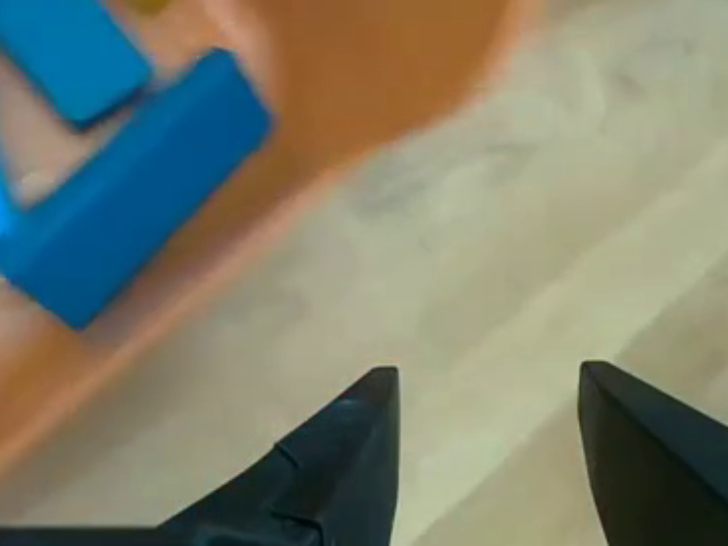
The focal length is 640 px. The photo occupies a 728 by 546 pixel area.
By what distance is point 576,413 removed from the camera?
0.890ft

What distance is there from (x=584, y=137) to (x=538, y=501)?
160mm

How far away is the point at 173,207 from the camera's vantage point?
19.7 cm

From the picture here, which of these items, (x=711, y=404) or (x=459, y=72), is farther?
(x=711, y=404)

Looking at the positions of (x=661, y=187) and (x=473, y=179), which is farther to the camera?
(x=661, y=187)

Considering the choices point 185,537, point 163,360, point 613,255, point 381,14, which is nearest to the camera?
point 185,537

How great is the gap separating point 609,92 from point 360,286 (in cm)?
15.4

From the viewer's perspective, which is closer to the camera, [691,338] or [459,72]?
[459,72]

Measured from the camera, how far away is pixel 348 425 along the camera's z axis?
8.0cm

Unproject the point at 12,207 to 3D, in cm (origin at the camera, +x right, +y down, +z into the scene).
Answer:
(-9.5, -1.8, 18.4)

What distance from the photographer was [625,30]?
0.29 m

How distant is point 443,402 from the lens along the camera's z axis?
248mm

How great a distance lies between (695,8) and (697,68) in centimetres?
3.1

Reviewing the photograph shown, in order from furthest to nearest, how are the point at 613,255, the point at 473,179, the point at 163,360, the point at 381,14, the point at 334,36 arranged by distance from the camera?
the point at 613,255 > the point at 473,179 > the point at 163,360 > the point at 334,36 > the point at 381,14

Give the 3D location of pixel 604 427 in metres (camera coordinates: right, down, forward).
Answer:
(0.035, 0.022, 0.089)

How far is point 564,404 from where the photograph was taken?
26.9 centimetres

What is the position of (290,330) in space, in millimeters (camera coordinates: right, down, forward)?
(-25, 20, 228)

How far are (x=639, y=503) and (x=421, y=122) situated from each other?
8.7cm

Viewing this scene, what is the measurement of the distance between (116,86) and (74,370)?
0.281ft

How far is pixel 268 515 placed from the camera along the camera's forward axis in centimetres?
6.1

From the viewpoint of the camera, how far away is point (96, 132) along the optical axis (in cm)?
20.6

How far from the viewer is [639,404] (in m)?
0.08

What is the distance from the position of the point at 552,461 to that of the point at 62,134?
219 mm
